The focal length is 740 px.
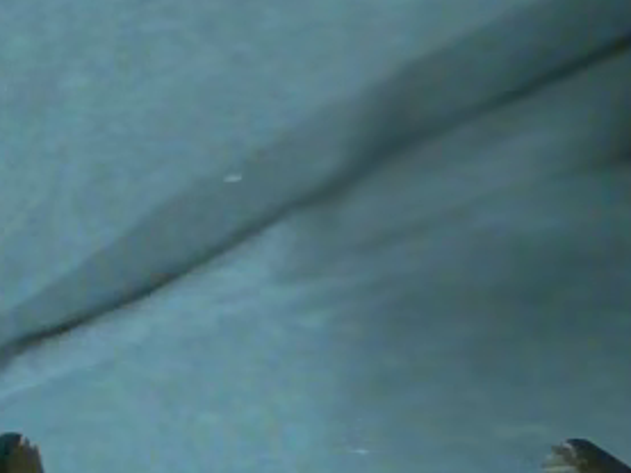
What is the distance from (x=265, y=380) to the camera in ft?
0.665

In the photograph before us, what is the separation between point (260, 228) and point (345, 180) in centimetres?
2.7

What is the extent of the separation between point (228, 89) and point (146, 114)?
2.5 centimetres

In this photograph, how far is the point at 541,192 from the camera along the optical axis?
0.153 meters

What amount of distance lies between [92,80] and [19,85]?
2.5cm

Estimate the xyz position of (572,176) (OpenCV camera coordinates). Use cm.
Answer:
(5.1, -1.2, 14.9)

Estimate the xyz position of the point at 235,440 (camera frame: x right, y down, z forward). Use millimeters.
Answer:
(-23, 59, 216)

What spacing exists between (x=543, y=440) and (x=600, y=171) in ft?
0.220

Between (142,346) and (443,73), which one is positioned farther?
(142,346)

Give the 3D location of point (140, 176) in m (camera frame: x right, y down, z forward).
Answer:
(-0.046, -0.016, 0.191)

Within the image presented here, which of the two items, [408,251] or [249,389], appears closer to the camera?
[408,251]

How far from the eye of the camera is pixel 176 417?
22.1cm

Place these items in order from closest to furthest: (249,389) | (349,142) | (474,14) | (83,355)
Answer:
(474,14) → (349,142) → (249,389) → (83,355)

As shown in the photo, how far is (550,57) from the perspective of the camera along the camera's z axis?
0.141m

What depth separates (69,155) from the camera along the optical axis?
19.7 centimetres

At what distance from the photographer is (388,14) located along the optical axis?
0.491 ft

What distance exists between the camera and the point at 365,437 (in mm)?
197

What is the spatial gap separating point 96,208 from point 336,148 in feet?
0.243

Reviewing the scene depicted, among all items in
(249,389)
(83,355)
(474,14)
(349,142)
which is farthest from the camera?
(83,355)

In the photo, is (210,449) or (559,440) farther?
(210,449)

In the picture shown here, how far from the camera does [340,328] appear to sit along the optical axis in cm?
18.6

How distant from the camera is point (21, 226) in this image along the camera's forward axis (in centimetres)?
21.5
